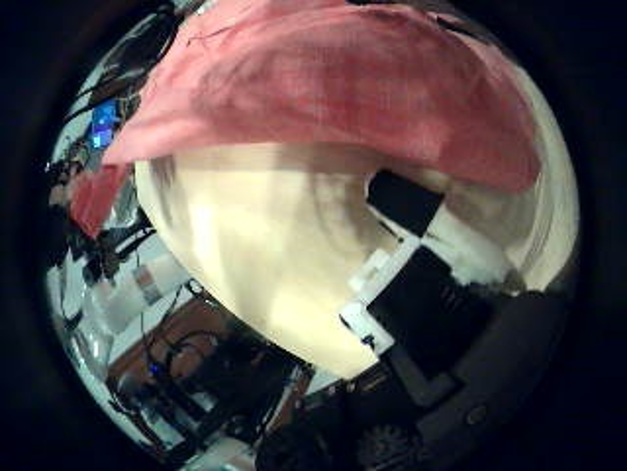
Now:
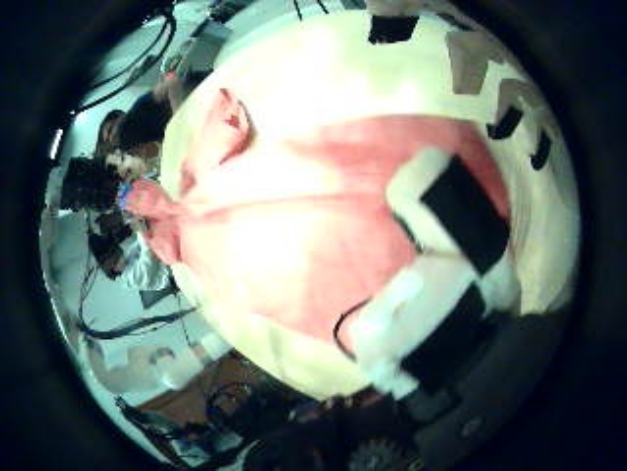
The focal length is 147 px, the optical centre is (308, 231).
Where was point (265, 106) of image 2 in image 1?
out of view
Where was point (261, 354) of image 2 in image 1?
[220, 271]
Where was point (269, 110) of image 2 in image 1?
out of view
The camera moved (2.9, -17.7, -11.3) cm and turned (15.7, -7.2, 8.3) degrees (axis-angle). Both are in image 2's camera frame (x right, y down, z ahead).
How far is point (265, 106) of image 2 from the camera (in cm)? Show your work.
Same point in image 1: out of view, so can't triangulate
Depth by eye ≈ 14.8 cm
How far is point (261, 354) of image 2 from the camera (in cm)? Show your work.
Same point in image 1: (220, 271)
Lens distortion: too large to triangulate
Depth by eye ≈ 27.7 cm
